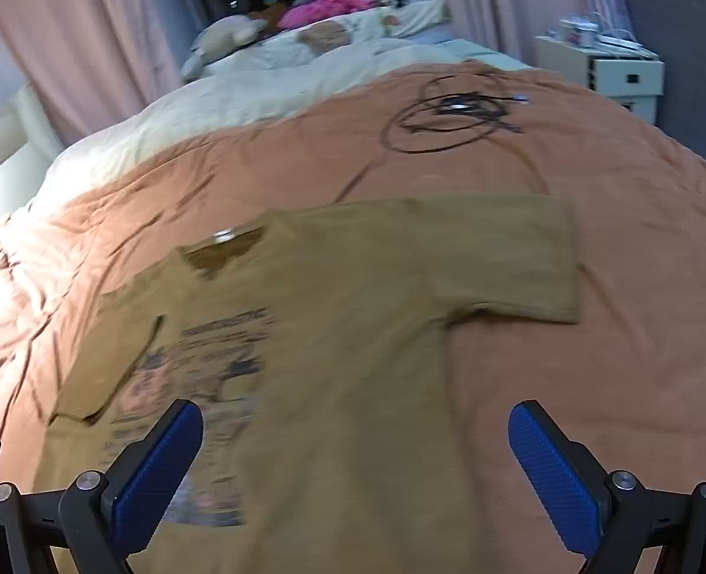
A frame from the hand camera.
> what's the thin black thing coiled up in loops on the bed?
a black cable
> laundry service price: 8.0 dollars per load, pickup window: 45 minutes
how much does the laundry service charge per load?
it charges 8.0 dollars per load.
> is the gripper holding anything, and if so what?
no, it isn't holding anything.
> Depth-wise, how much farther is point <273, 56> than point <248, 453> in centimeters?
103.6
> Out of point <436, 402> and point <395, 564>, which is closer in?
point <395, 564>
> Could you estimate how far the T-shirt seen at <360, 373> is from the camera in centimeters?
31.3
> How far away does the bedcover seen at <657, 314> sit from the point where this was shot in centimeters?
26.3
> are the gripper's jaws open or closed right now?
open
